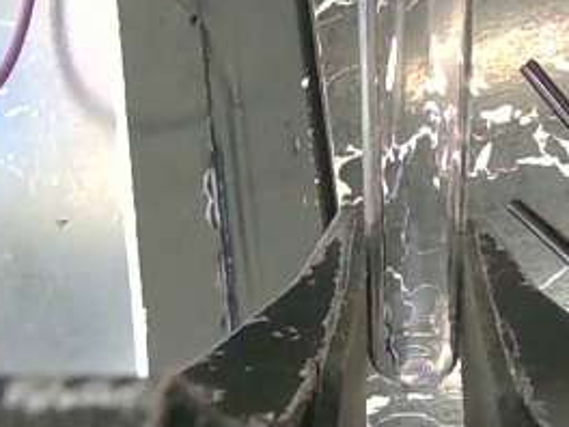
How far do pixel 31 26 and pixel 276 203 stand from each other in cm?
22.1

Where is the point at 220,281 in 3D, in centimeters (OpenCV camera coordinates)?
(-3.1, 3.4, 44.6)

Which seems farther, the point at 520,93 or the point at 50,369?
the point at 50,369

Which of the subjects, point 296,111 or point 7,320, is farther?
point 7,320

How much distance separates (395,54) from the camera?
0.104 m

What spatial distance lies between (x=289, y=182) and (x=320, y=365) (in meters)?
0.342

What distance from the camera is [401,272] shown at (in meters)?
0.120

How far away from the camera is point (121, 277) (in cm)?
48.9

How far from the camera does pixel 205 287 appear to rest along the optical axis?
0.453 meters

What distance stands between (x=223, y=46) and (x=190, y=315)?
14.1 centimetres

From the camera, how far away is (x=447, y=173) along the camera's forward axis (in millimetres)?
112

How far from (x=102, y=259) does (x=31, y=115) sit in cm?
10.8

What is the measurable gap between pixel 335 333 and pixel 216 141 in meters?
0.365

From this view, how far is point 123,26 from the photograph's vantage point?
19.47 inches

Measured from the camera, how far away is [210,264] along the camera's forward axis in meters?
0.451

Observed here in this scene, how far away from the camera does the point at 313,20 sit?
0.423 meters

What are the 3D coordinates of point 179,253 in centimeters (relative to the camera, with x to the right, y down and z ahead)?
(-5.3, 2.0, 46.3)

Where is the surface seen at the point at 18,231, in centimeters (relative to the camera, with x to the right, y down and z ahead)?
(-15.7, 0.9, 54.2)

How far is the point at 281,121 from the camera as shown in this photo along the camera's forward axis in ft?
1.408

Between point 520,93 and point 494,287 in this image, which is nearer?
point 494,287

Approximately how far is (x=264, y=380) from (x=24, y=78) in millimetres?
500

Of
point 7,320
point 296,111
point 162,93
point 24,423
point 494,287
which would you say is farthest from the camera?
point 7,320

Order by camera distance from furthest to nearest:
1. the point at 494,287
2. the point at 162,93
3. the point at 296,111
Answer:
the point at 162,93
the point at 296,111
the point at 494,287
